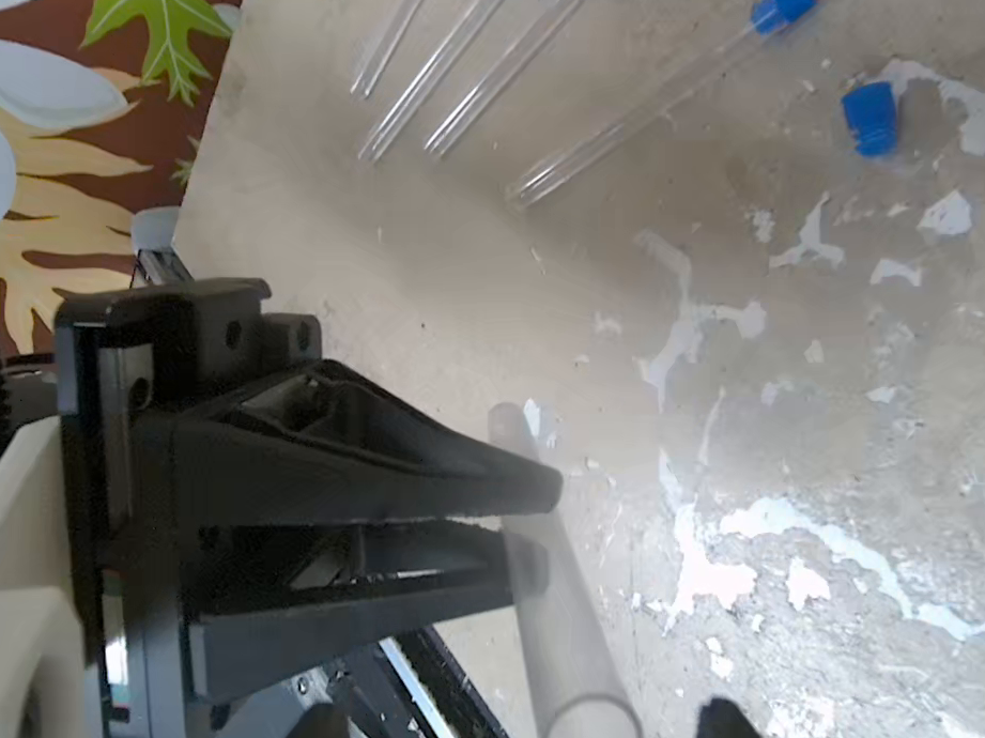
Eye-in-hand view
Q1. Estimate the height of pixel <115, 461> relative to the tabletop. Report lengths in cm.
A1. 21.0 cm

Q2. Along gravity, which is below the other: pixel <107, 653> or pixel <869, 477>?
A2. pixel <869, 477>

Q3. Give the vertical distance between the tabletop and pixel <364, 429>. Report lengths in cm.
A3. 15.3 cm

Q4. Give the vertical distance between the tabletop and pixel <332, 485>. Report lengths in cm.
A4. 17.9 cm

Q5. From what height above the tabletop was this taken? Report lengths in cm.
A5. 26.7 cm

